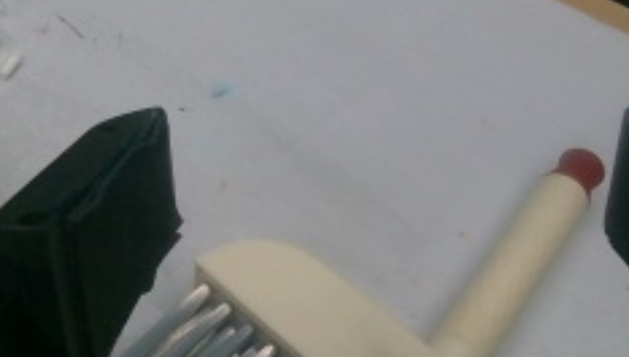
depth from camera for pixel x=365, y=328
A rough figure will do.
19 centimeters
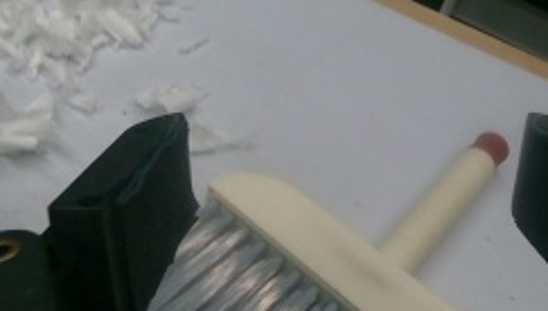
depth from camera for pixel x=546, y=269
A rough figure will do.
25 centimeters
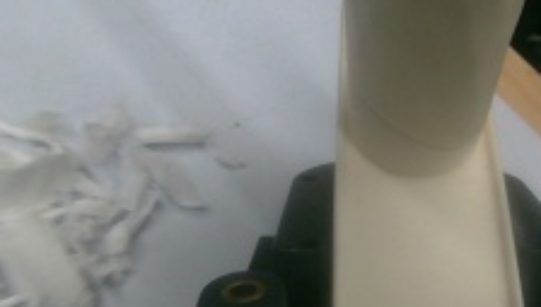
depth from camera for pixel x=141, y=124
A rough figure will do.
19 centimeters
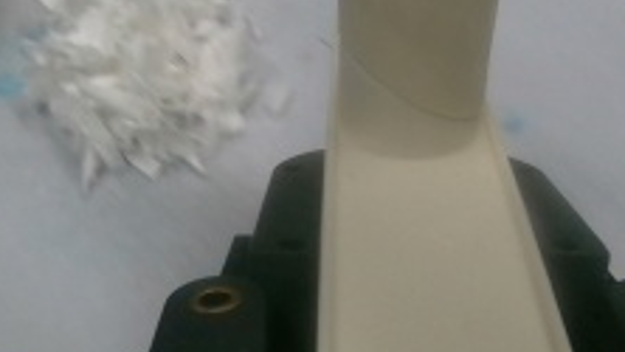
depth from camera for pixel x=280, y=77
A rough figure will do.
26 centimeters
